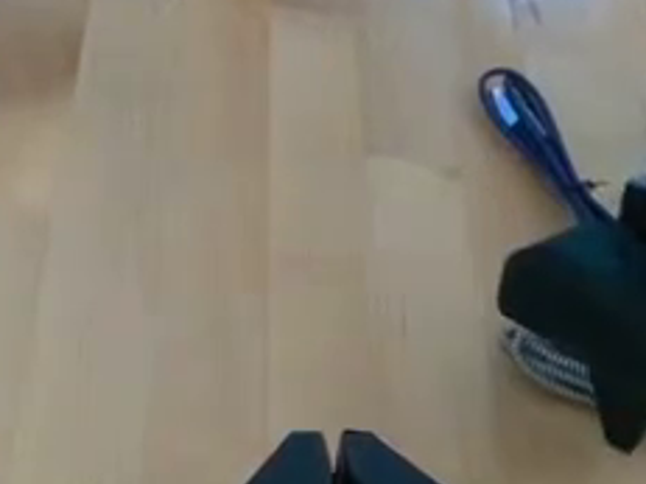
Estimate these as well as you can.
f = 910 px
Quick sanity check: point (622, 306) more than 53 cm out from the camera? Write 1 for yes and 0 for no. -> 0
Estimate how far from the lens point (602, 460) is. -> 37.2 cm
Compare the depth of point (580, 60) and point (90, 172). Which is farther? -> Point (580, 60)
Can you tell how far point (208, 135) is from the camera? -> 42.7 cm
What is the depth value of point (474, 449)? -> 36.0 cm
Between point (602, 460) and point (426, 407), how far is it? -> 7.5 cm
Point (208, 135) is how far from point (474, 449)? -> 18.6 cm
